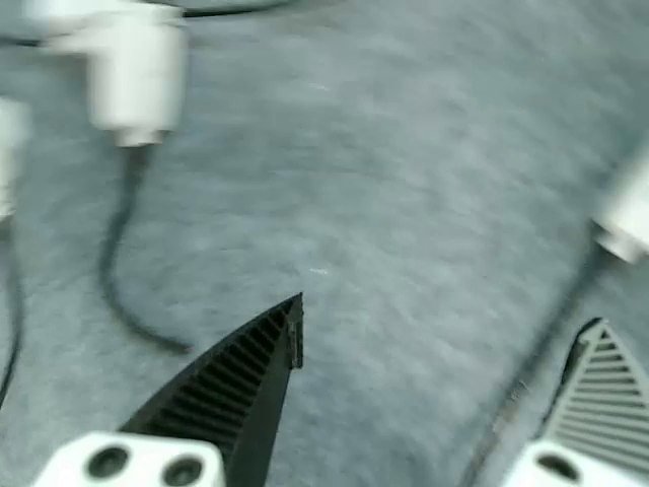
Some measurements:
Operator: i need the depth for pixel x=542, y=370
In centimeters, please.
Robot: Its depth is about 20.7 centimeters.
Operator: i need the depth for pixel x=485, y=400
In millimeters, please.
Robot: Roughly 211 millimeters.
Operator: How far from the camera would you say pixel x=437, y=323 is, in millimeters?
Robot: It's 213 millimeters away.
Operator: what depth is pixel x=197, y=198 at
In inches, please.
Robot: Roughly 9.1 inches.
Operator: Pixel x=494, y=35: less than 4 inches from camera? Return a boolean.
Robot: False
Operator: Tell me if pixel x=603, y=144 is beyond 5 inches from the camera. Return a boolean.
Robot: True
